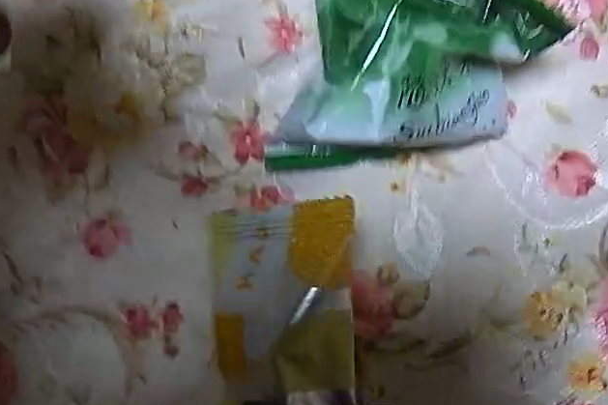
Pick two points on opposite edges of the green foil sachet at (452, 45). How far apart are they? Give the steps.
Actual span ≈ 5.0 cm
Edge pixels: (316, 26), (534, 57)
Span in pixels = √((534 - 316)² + (57 - 26)²) = 220 px
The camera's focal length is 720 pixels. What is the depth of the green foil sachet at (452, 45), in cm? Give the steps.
Distance = focal length × actual span / span in pixels = 720 × 5.0 / 220 = 16.4 cm
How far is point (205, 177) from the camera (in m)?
0.183
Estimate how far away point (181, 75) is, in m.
0.183
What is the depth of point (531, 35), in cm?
15.5
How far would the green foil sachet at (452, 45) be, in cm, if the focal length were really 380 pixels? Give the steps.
Distance = focal length × actual span / span in pixels = 380 × 5.0 / 220 = 8.6 cm
